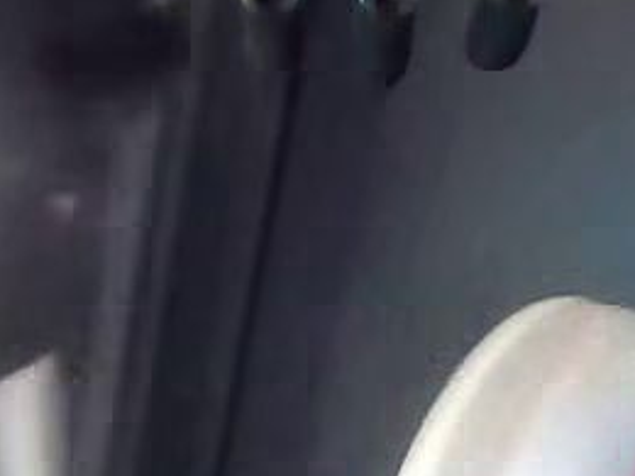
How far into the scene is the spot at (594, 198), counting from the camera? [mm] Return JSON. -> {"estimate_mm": 332}
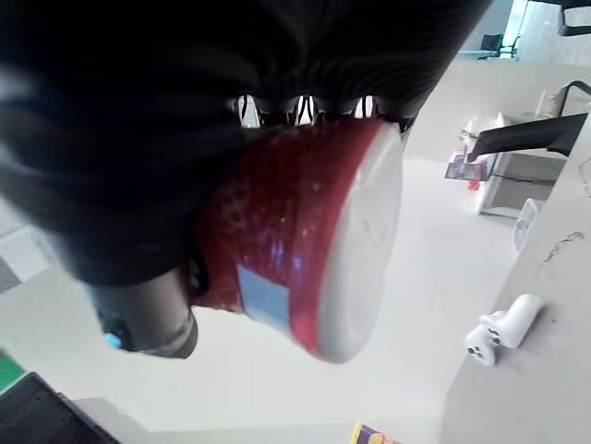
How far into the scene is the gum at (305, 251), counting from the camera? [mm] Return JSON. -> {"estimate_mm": 63}
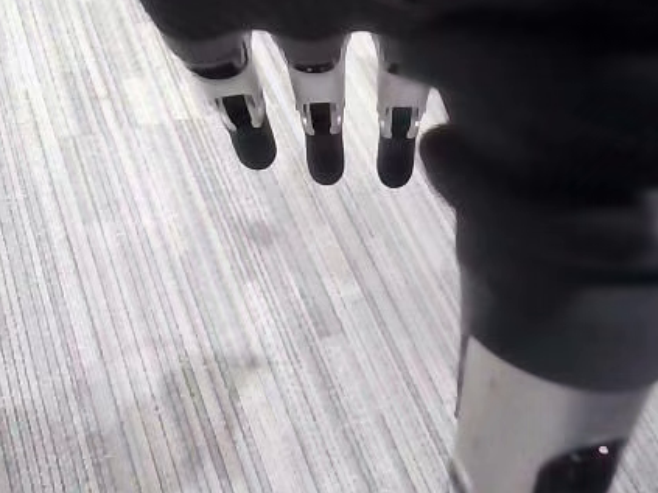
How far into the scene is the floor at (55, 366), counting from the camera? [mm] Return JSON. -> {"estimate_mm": 498}
